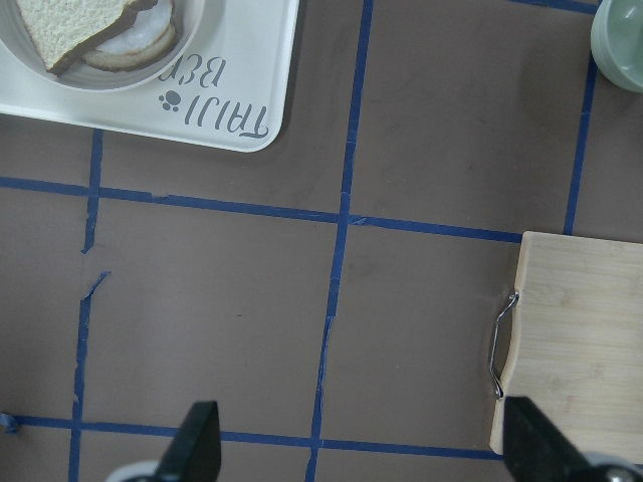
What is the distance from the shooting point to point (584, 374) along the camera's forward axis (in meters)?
0.487

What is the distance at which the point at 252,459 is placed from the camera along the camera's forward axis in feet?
1.604

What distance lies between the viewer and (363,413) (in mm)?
493

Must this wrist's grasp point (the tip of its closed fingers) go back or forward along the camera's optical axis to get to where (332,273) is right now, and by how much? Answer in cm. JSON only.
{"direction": "forward", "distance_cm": 31.7}

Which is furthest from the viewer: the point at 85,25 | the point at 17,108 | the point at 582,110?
the point at 582,110

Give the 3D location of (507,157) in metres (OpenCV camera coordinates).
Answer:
(0.189, -0.086, 0.478)

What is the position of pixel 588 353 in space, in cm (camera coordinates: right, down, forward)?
(27.5, 11.8, 48.5)

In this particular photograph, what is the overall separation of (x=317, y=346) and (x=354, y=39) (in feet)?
1.017

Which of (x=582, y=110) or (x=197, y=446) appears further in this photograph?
(x=582, y=110)

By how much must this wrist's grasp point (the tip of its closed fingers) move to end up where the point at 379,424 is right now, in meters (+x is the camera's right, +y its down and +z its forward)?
(0.047, 0.137, 0.335)

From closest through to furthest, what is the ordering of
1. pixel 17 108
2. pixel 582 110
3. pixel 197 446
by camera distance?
1. pixel 197 446
2. pixel 17 108
3. pixel 582 110

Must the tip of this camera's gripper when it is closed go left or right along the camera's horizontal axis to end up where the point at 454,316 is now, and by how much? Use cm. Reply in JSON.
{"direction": "right", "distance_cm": 12.5}

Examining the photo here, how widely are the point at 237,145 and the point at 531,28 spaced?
1.040 ft

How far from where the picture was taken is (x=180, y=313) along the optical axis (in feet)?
1.536

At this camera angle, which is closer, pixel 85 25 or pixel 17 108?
pixel 85 25

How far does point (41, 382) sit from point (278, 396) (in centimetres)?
23.6

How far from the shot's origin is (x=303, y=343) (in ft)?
1.580

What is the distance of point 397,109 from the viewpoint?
1.530 feet

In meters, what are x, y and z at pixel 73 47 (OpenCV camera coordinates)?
(-0.217, -0.168, 0.405)

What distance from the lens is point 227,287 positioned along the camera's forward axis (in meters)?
0.470

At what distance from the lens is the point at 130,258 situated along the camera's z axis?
0.459m

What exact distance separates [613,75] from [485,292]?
0.248 meters

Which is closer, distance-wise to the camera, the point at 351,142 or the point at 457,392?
the point at 351,142

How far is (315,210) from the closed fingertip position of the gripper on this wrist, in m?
0.323

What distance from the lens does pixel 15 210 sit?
0.447m

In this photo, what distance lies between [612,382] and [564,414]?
0.201 ft

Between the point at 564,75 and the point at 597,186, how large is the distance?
11.9 cm
